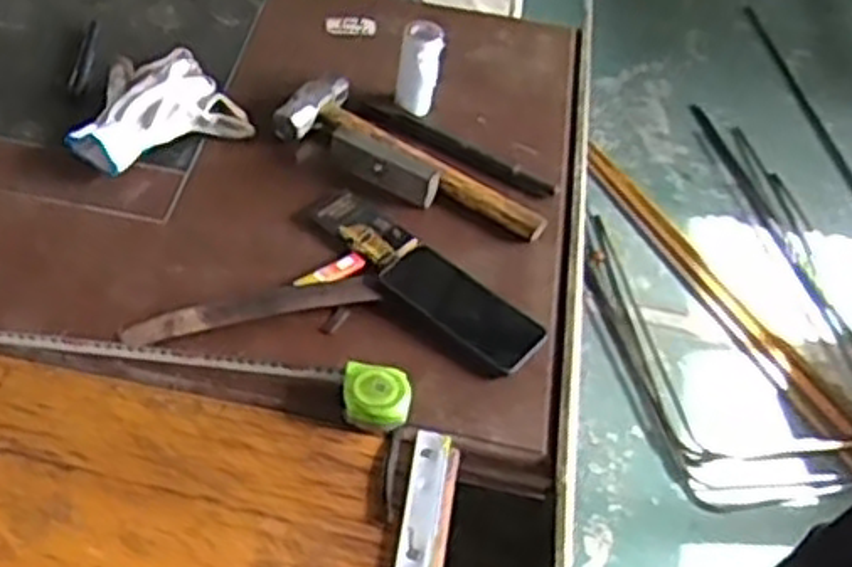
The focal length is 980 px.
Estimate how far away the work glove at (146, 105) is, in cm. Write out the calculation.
Opposite edges: (64, 145), (231, 99)
True size: about 19.0 cm
Size in the image = sqrt((231 - 64)^2 + (145 - 99)^2) = 173 px
Distance = focal length * true size / size in the image = 980 * 19.0 / 173 = 107.6 cm
